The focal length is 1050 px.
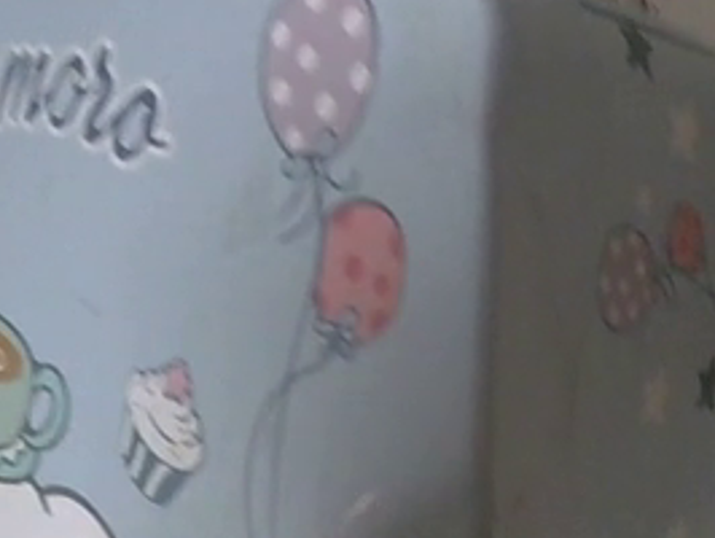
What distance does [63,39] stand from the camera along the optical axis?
0.415 ft

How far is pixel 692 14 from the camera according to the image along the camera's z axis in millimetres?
153

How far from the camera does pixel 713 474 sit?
0.126 metres

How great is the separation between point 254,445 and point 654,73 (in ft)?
0.183

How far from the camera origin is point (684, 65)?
0.114 m

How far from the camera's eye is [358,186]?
0.312 feet

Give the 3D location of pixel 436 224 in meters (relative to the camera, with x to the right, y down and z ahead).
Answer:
(0.007, -0.004, 0.089)

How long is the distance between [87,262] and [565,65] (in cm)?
6.1

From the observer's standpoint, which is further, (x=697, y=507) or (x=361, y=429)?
(x=697, y=507)

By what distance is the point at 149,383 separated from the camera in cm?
11.7

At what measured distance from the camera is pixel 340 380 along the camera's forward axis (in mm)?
97

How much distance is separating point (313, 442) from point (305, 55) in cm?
3.6

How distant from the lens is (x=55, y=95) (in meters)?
0.128

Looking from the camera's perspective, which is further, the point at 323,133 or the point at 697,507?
the point at 697,507

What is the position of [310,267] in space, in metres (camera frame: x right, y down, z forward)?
(-0.004, 0.000, 0.099)

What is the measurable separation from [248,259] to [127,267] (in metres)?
0.020

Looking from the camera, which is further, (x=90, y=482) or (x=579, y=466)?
(x=90, y=482)

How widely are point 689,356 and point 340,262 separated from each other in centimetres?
4.6

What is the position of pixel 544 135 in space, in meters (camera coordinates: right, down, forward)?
(0.016, -0.012, 0.091)

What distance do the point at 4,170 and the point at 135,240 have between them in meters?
0.028

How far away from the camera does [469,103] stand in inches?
3.44
